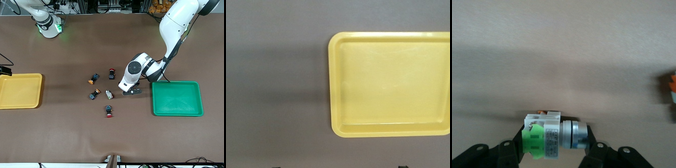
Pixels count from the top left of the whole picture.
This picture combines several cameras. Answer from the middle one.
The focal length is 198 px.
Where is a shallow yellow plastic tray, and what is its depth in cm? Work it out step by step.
Position in the image: (337, 82)
Endpoints: (400, 32), (400, 136)
Size in the image = 136 − 32 = 104 px
Actual size ≈ 26.3 cm
Depth = focal length × actual size / size in the image = 198 × 26.3 / 104 = 50.1 cm
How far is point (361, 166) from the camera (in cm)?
58.3
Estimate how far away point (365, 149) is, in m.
0.564
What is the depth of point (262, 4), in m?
0.433
